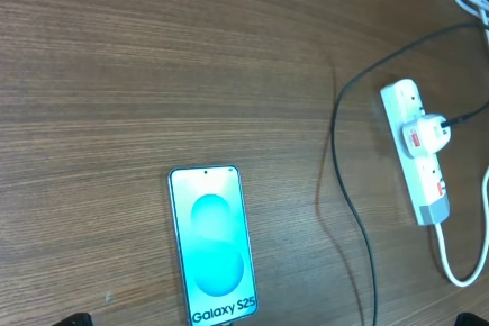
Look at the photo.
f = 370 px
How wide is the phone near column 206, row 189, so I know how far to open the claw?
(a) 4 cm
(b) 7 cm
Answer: (b) 7 cm
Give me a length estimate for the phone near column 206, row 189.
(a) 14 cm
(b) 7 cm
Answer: (a) 14 cm
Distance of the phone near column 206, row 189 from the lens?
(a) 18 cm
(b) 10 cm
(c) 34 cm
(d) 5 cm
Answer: (c) 34 cm
